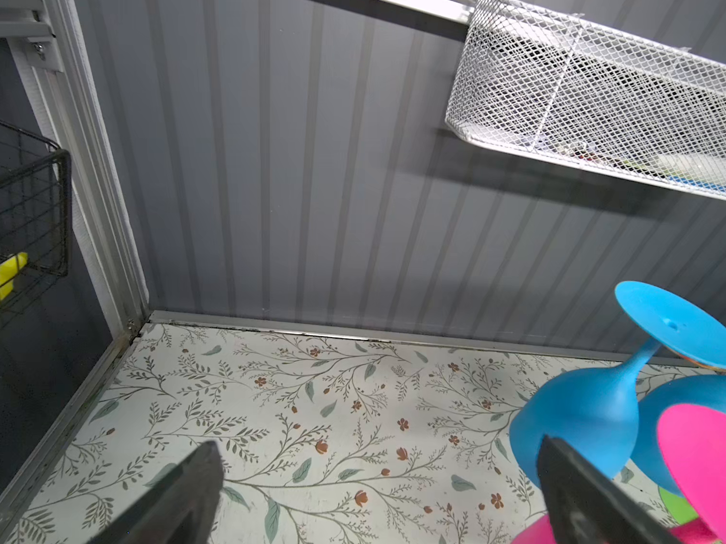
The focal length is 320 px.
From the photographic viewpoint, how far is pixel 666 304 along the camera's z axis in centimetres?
22.1

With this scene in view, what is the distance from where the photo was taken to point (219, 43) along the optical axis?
1.210 feet

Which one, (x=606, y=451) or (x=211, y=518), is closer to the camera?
(x=211, y=518)

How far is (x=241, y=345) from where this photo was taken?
51.5 centimetres

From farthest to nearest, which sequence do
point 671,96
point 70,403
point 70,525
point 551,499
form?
point 70,403
point 671,96
point 70,525
point 551,499

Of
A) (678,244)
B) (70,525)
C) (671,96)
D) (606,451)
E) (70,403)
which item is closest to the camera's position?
(606,451)

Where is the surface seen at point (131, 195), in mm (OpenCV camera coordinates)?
(-319, -99, 465)

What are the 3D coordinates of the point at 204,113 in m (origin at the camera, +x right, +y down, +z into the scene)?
(-0.193, -0.183, 0.409)

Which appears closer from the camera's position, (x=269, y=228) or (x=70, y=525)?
(x=70, y=525)

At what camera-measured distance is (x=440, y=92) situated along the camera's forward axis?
39.6 centimetres

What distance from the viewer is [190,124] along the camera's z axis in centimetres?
41.6

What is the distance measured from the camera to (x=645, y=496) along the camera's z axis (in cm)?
42.3

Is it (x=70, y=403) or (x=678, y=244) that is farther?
(x=678, y=244)

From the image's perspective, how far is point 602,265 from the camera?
1.802 ft

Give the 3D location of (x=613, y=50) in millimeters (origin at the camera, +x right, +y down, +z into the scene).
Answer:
(275, -227, 338)

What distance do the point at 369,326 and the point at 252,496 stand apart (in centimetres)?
31.6

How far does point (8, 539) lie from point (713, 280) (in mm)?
1043

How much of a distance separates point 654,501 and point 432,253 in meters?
0.445

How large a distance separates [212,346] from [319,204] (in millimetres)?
262

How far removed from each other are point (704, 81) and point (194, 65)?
59.2cm

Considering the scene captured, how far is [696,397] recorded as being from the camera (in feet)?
0.889

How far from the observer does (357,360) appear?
0.530m

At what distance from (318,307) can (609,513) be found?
0.539 meters
